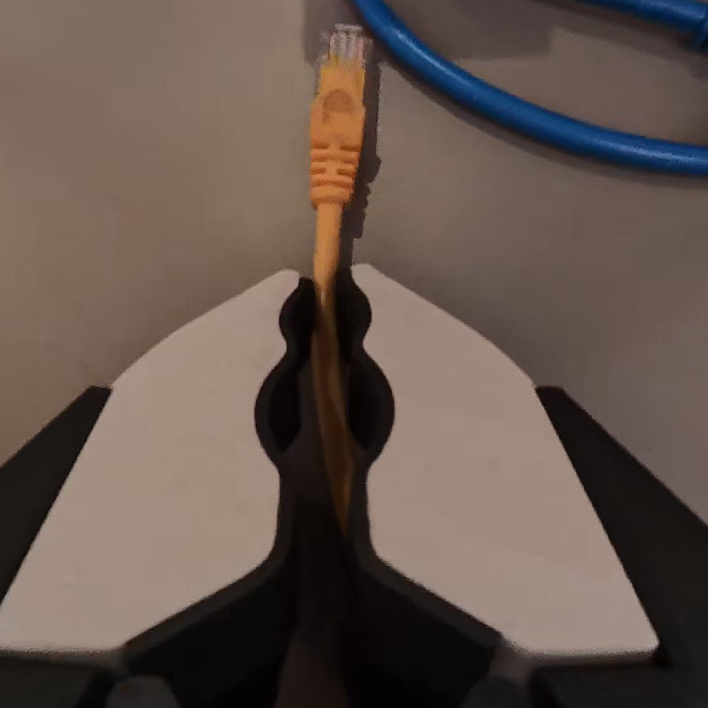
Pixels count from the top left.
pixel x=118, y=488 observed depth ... 7.9 cm
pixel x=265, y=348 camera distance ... 10.3 cm
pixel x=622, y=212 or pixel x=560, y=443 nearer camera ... pixel x=560, y=443
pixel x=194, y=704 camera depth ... 7.3 cm
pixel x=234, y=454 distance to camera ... 8.4 cm
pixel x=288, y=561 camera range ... 7.4 cm
